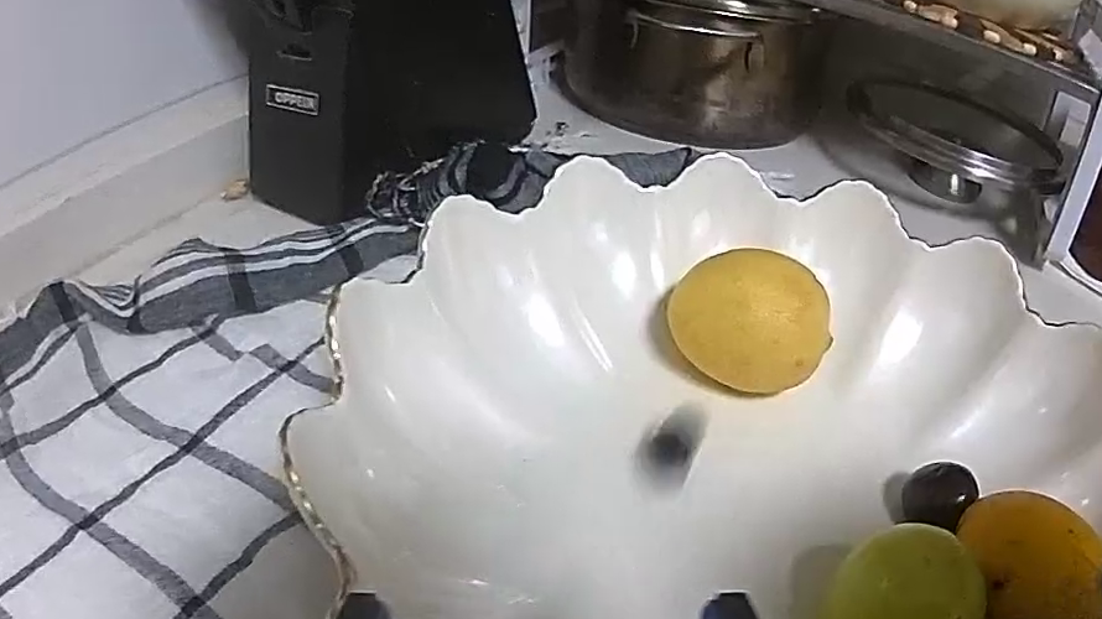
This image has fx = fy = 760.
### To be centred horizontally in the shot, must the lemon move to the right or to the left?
left

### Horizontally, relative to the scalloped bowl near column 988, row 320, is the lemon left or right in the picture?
left

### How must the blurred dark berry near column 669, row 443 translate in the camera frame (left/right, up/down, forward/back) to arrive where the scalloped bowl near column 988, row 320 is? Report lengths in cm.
right 13.6, up 4.9 and back 0.2

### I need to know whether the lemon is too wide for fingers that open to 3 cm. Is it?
yes

